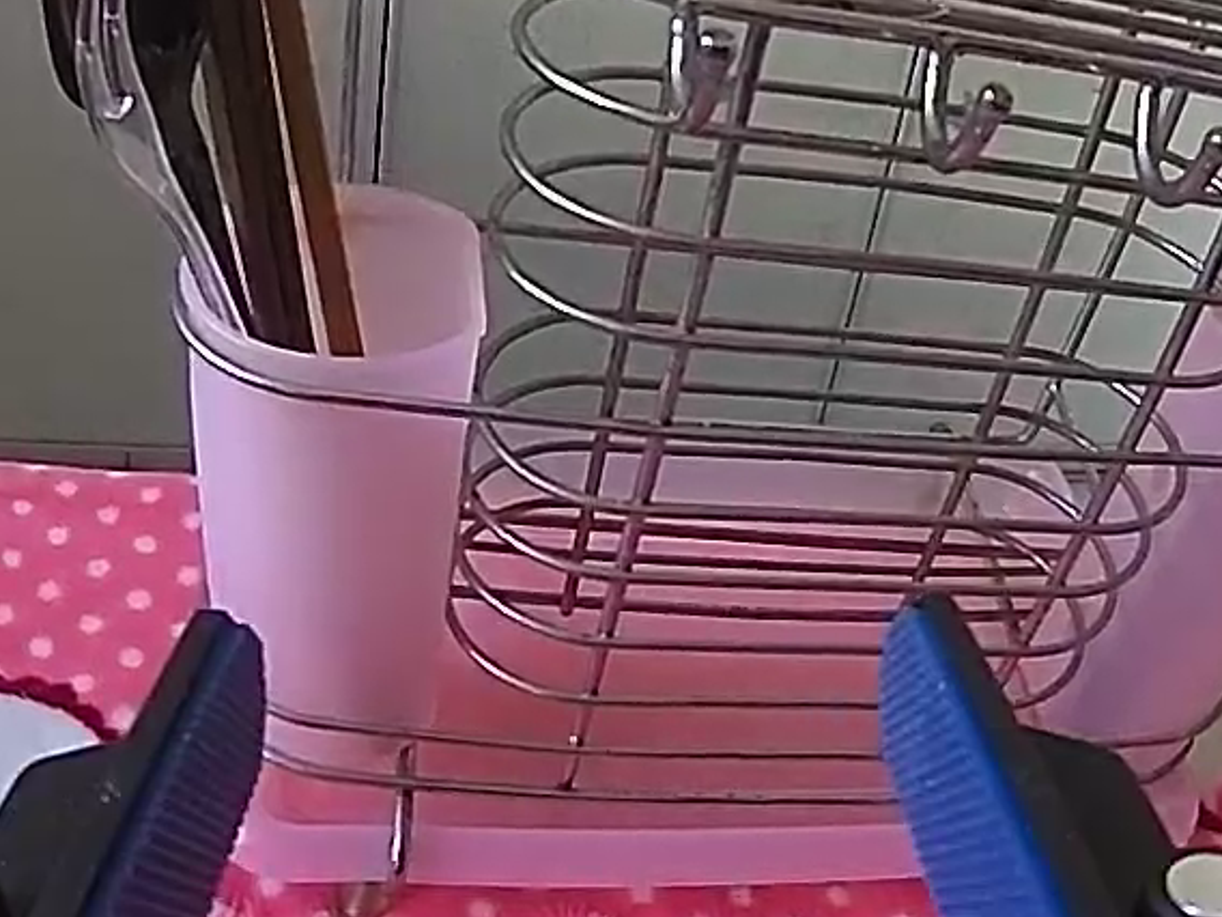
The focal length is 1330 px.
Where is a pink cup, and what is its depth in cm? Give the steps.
Pixel: (323, 496)
Edges: (199, 477), (461, 477)
Apparent span = 461 - 199 = 262 px
Real span ~ 5.2 cm
Distance = focal length * real span / apparent span = 1330 * 5.2 / 262 = 26.4 cm
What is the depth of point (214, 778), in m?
0.101
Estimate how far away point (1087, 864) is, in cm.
8.1
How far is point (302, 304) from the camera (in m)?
0.266
